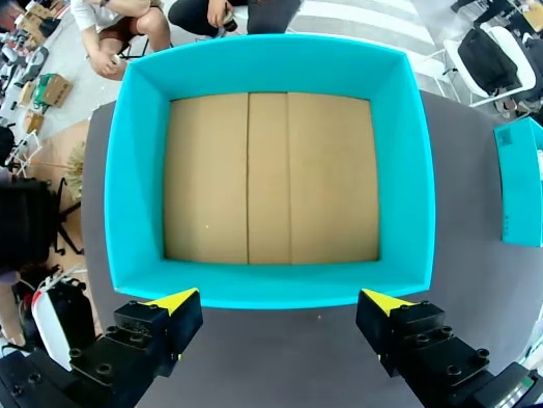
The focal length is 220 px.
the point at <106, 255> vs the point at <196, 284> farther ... point at <106, 255>
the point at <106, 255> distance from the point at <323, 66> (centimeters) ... 50.9
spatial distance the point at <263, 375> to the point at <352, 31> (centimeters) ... 182.2
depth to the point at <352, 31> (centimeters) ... 110.7
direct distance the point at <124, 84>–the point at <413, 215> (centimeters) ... 40.5
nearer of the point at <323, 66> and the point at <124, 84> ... point at <124, 84>
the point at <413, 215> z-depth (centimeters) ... 22.6
